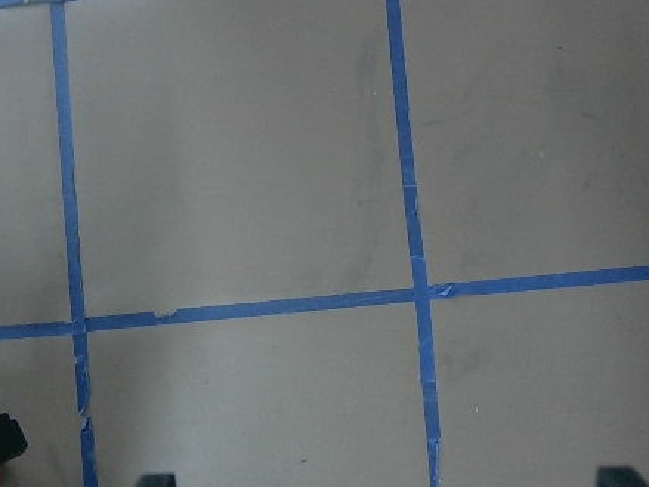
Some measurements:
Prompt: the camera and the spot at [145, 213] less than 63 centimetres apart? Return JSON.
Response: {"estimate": true}

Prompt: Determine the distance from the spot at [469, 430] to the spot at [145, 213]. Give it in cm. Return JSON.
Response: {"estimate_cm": 27.5}

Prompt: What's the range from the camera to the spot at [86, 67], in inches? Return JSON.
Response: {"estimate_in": 19.5}

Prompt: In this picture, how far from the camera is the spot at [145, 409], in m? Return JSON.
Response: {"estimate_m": 0.489}

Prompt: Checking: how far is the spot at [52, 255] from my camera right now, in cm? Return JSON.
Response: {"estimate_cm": 49.4}

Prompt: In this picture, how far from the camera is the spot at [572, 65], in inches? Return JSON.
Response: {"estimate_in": 19.1}

